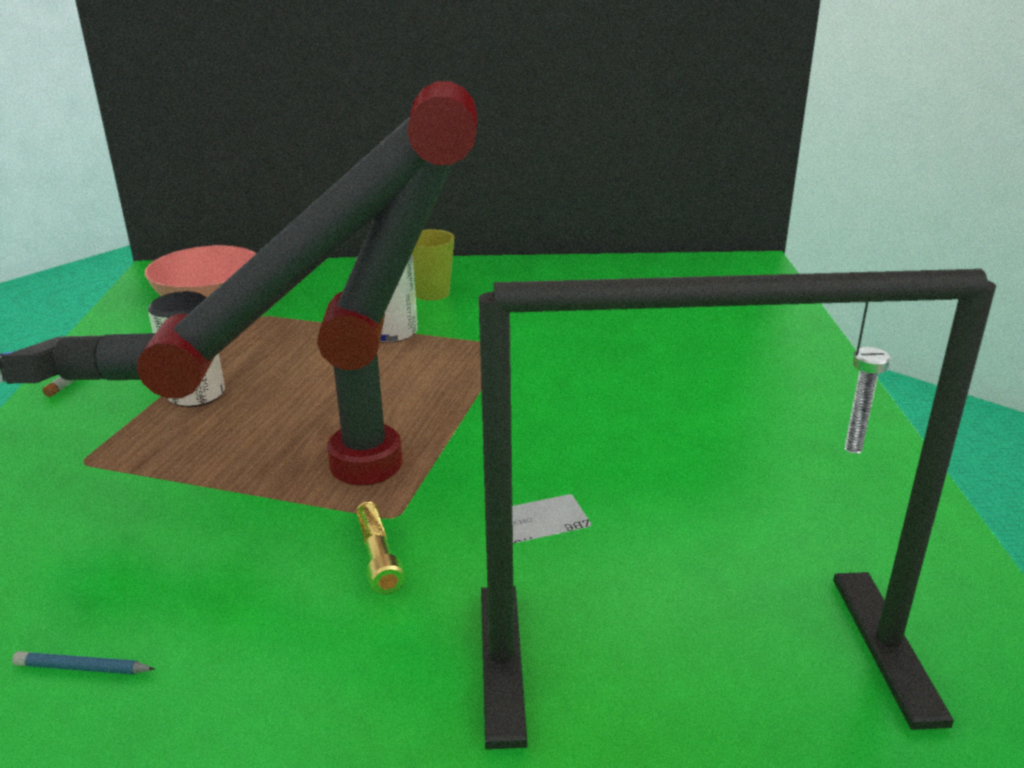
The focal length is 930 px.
What distance is the pen near x=79, y=663 from the camera at?
=> approx. 72.1cm
What's the straight distance from the bolt near x=864, y=393 over to the pen near x=79, y=663?
=> approx. 61.8cm
How much distance separates the camera from the cup near x=433, y=264?
=> approx. 130.7cm
What depth does the camera see the bolt near x=864, y=393 at?
=> approx. 61.5cm
If I drew a straight line from the cup near x=433, y=264 to the spot at x=808, y=347, how long would it be?
=> approx. 52.1cm
What's the distance from my viewpoint to the spot at x=412, y=334?
=> approx. 123.1cm
